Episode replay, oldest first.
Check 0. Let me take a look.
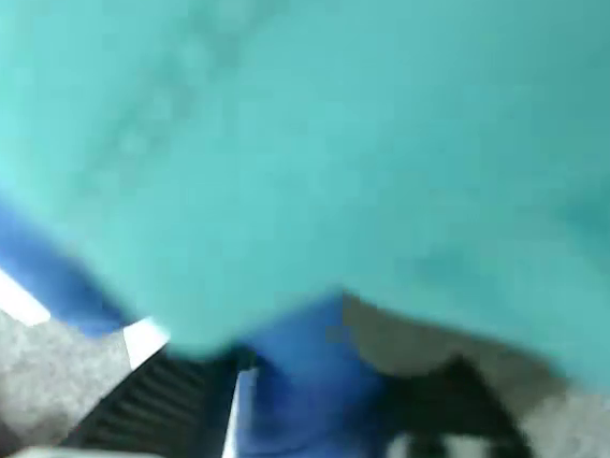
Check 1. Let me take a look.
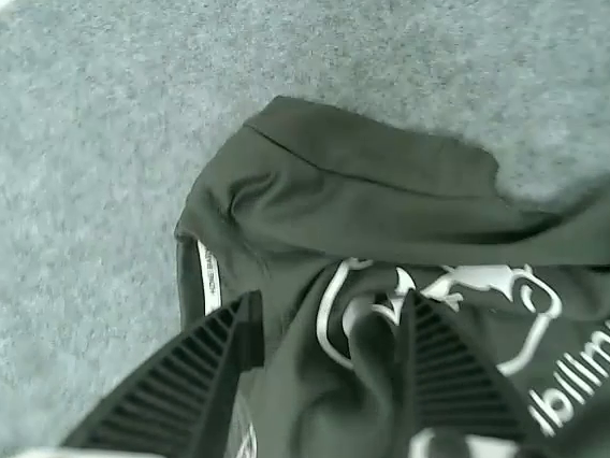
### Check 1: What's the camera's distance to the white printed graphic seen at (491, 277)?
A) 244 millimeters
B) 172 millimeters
A) 244 millimeters

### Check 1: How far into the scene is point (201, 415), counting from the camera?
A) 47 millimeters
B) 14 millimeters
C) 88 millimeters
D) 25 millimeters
C) 88 millimeters

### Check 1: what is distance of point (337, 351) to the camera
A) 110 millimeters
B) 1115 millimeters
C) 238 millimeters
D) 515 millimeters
C) 238 millimeters

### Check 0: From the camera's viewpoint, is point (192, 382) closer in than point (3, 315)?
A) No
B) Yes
B) Yes

